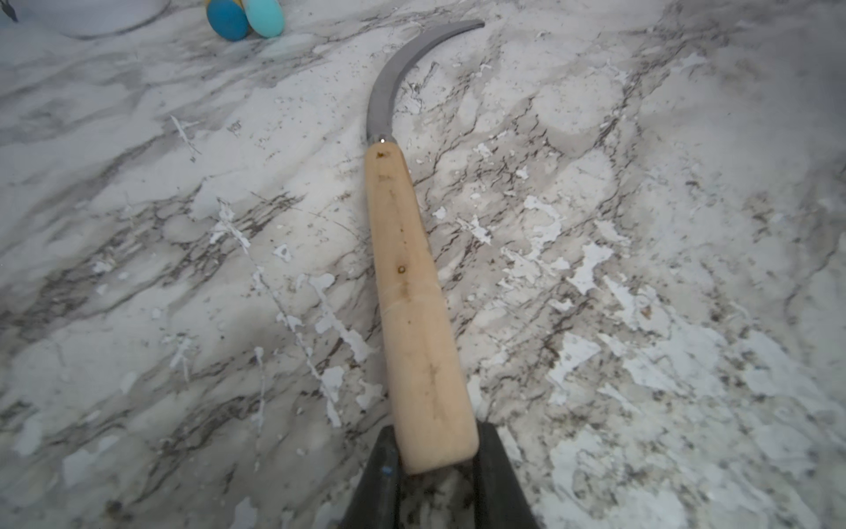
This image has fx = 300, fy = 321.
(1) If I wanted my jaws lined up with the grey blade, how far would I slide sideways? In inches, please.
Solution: Left 1.0in
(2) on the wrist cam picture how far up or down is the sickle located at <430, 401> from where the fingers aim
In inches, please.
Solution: Up 0.8in
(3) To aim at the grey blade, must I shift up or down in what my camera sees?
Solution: Up
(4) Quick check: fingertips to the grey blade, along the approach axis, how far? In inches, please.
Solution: Around 5.0in
